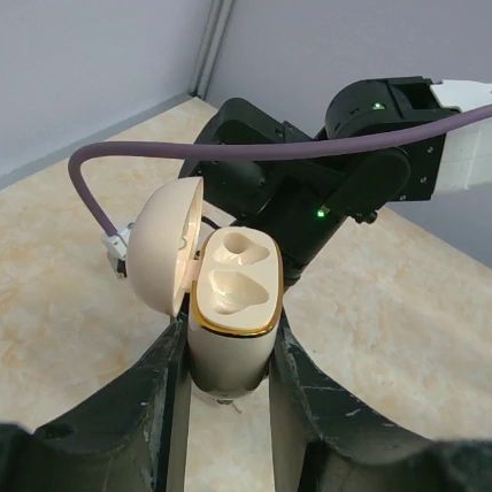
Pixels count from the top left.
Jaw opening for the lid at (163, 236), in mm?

About 17 millimeters.

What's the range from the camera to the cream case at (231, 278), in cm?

The camera is 12.6 centimeters from the cream case at (231, 278).

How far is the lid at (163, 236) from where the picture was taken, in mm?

116 millimeters, roughly.

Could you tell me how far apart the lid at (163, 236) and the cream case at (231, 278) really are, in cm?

Just about 2.1 centimeters.

